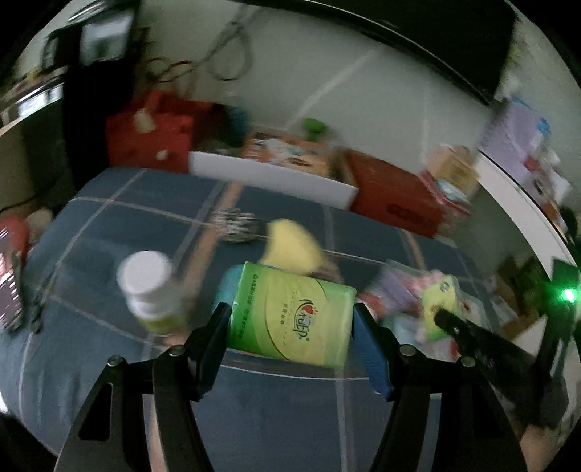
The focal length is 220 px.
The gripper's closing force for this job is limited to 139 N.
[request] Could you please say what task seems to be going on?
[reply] The gripper seems to be picking up or moving a lime-green object above the table.
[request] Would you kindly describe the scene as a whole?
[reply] A dark two-fingered gripper is in the foreground, in front of a table with a dark grid-patterned surface. Various items are spread around, including a white cylindrical item on the left, a curved yellow item near the middle and a cluttered group on the right. Reddish items and boxes sit towards the back.
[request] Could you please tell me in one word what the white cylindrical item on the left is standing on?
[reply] Table
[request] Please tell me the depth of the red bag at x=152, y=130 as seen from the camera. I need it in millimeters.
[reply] The red bag at x=152, y=130 appears at a camera distance of 416 mm.
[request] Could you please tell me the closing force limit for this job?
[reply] 139 N
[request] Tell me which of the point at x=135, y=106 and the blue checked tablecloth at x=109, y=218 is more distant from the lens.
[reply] Between the point at x=135, y=106 and the blue checked tablecloth at x=109, y=218, the greater distance from the camera belongs to the point at x=135, y=106.
